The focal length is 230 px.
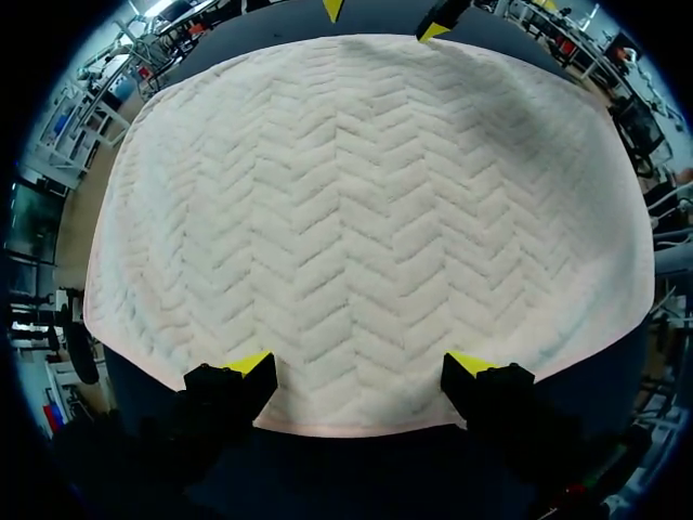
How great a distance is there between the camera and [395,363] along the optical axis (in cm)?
10.7

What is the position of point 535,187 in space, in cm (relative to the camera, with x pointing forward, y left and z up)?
(11.8, -12.8, 5.7)

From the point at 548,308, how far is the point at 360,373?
0.125m

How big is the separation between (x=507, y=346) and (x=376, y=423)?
0.280 ft

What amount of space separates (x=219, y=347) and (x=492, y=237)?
0.168m

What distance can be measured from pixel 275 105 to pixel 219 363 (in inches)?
6.90

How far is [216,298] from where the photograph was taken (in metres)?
0.113

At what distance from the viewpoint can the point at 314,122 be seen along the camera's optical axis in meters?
0.125

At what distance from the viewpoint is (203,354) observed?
0.354ft

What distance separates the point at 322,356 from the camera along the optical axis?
0.108m

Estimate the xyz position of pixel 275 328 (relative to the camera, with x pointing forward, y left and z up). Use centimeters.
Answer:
(11.0, 4.1, -3.1)

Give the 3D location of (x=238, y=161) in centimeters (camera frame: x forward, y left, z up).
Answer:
(12.3, 7.5, 6.8)

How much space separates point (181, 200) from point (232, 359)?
0.112 meters

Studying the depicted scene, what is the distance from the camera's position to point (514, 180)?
0.119 m

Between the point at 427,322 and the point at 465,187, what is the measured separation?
0.080m

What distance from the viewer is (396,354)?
0.354ft

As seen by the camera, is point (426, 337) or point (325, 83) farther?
point (325, 83)

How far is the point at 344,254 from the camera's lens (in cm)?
11.5

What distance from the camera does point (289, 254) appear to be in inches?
4.53
